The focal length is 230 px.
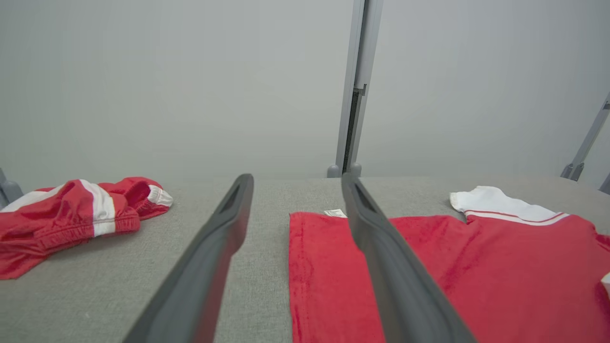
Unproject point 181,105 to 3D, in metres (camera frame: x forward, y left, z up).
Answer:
(0.615, 0.346, 0.203)

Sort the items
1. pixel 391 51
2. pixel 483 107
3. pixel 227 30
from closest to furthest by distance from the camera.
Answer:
pixel 227 30 → pixel 391 51 → pixel 483 107

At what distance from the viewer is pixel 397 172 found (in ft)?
2.739

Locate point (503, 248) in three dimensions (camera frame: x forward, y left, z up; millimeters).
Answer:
(262, -238, -85)

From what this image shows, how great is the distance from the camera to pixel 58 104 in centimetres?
56.0

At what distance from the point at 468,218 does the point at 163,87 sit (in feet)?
2.409

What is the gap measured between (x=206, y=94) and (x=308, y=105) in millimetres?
288

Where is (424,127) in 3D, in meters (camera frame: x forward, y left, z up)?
(0.763, -0.403, 0.174)

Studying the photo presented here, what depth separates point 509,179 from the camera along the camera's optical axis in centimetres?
47.7

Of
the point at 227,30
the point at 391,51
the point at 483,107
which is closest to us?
the point at 227,30

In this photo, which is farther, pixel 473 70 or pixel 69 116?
pixel 473 70

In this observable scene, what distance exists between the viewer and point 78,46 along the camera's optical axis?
1.679 feet

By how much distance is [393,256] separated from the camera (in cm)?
6.6

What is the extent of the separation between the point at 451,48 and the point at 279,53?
508 millimetres

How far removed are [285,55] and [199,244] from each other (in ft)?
2.081

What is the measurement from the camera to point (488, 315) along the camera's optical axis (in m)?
0.196

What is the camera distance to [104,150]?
63.3cm

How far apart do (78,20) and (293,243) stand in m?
0.728

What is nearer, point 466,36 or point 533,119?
point 466,36

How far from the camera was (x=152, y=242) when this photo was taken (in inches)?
10.63

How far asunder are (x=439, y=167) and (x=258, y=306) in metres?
0.861

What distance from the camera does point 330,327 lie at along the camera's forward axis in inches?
7.37

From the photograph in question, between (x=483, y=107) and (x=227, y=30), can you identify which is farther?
(x=483, y=107)
